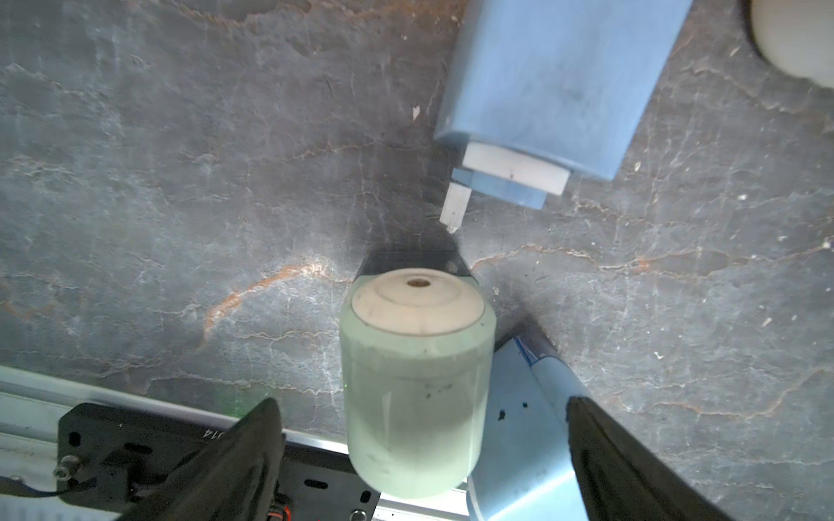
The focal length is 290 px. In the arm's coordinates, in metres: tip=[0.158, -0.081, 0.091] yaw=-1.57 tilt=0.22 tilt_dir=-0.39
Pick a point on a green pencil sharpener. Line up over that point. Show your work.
Green pencil sharpener: pixel (415, 361)
Spot straight below the gripper: (421, 417)
Error right in the picture ≈ -0.002 m
Error up in the picture ≈ 0.024 m
Picture right, in the arm's axes = (cos(yaw), sin(yaw)) = (cos(-1.57), sin(-1.57)) = (0.001, -1.000)
Picture up, in the arm's axes = (-sin(yaw), cos(yaw)) = (1.000, 0.001)
Move = error right · picture right + error up · picture up = -0.002 · (0.001, -1.000) + 0.024 · (1.000, 0.001) = (0.024, 0.002) m
Goal = tip + move = (0.158, -0.081) + (0.024, 0.002) = (0.182, -0.079) m
Length of the move = √(0.024² + 0.002²) = 0.024 m
Lined up to begin with (within 0.02 m)? 0.024 ≥ 0.02, so no
